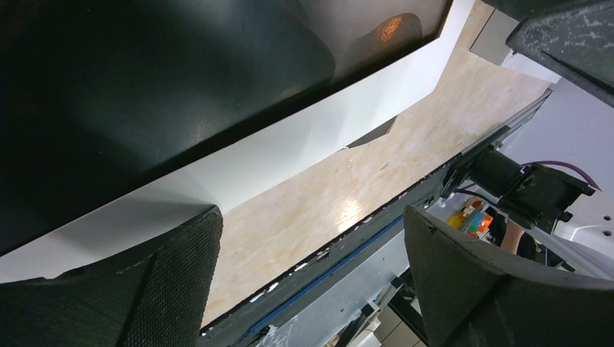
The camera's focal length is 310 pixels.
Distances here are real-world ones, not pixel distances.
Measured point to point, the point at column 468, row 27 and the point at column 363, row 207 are 17.0 cm apart.
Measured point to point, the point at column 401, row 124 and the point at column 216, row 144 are 15.8 cm apart.
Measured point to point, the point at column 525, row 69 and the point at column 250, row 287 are 29.7 cm apart.
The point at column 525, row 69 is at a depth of 27.1 cm.
